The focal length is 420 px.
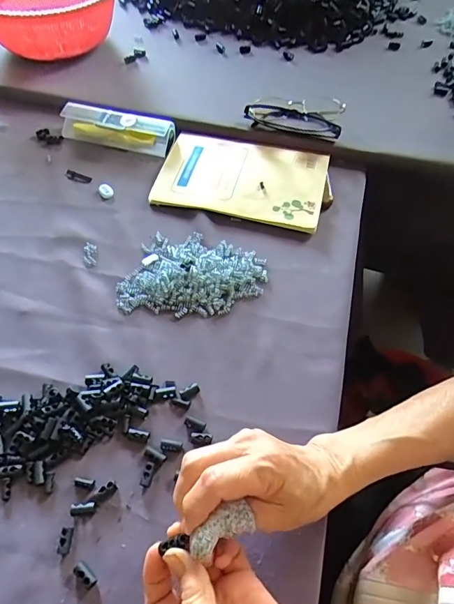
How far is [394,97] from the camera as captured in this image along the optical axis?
67.1 centimetres

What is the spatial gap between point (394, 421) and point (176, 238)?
0.987 feet

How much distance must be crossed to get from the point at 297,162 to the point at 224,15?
0.391 meters

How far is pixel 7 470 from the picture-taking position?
34.4 cm

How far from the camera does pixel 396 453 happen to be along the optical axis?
1.030 feet

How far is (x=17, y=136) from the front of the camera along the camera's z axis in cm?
60.0

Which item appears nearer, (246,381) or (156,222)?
(246,381)

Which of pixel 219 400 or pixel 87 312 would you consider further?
pixel 87 312

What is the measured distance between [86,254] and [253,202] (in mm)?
207

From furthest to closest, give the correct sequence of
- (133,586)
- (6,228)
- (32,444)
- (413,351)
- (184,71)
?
(413,351) → (184,71) → (6,228) → (32,444) → (133,586)

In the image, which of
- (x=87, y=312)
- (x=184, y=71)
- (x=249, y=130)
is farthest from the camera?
(x=184, y=71)

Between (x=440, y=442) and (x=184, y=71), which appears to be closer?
(x=440, y=442)

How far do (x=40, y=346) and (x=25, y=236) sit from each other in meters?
0.153

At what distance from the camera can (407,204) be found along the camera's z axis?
580mm

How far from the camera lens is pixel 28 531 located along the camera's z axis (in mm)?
325

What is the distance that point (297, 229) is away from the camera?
496 mm

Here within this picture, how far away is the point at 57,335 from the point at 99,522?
180 millimetres

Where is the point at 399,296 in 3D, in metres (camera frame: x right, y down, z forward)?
(0.360, -0.011, 0.878)

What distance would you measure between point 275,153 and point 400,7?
52.4 centimetres

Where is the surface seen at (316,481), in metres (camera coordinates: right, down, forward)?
(0.060, 0.121, 0.283)

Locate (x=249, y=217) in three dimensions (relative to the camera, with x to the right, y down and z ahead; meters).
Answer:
(0.027, -0.101, 0.505)

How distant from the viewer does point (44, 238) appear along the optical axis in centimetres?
48.9

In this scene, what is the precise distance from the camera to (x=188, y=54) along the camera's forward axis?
72.5 centimetres
